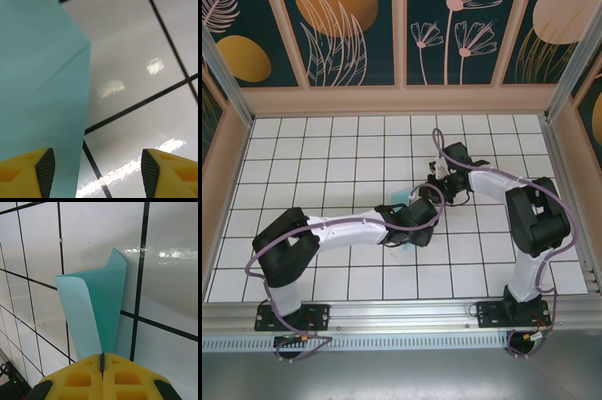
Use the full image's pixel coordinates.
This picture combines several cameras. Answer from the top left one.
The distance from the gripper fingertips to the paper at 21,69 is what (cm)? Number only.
8.6
